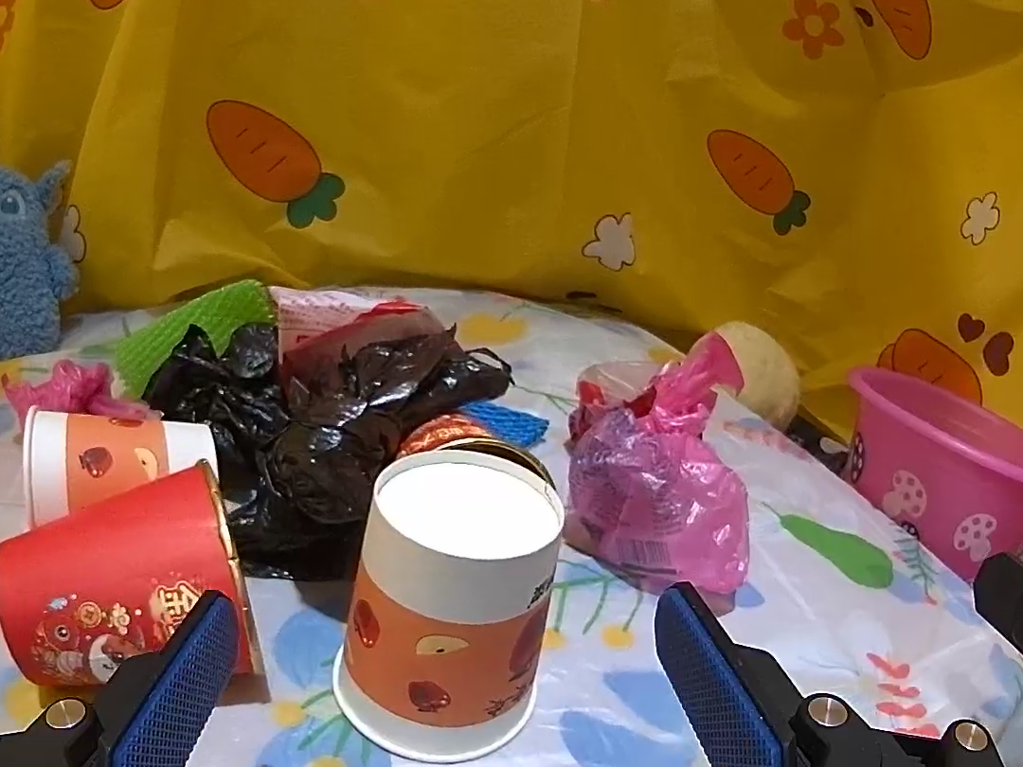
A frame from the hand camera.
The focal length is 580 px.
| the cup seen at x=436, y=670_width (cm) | 5 |
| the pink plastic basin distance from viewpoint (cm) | 27 |
